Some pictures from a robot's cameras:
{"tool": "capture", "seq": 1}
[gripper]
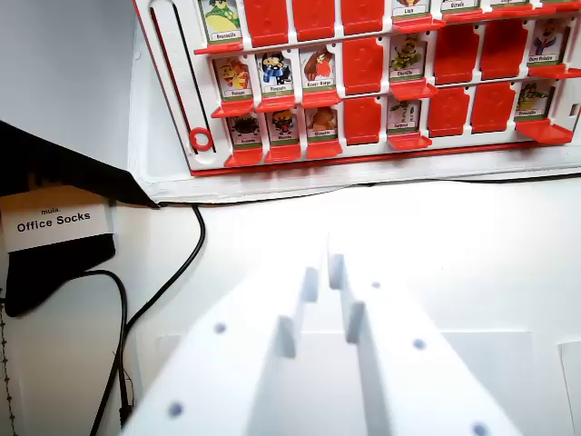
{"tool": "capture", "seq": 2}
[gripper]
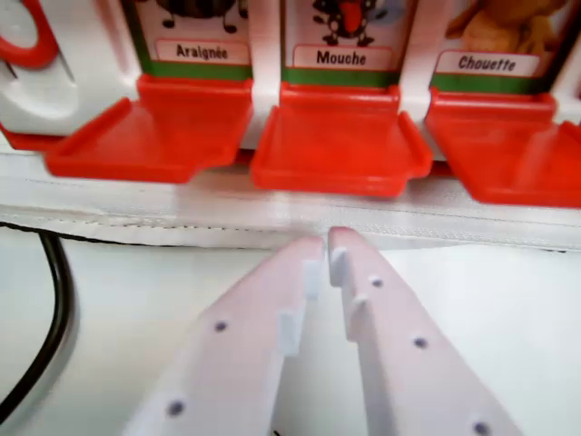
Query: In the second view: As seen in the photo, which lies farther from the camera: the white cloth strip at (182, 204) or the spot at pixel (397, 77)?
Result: white cloth strip at (182, 204)
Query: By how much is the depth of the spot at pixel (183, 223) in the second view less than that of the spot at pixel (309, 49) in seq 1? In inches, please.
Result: 5.1
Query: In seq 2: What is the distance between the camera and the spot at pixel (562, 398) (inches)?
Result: 3.8
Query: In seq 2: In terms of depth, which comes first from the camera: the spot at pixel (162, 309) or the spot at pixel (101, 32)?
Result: spot at pixel (101, 32)
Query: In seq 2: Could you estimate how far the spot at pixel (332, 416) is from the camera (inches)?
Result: 4.0
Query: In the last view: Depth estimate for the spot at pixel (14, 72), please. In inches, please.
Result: 2.9
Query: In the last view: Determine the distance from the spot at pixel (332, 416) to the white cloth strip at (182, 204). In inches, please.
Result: 3.3
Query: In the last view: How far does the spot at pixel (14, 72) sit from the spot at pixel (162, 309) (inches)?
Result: 3.0
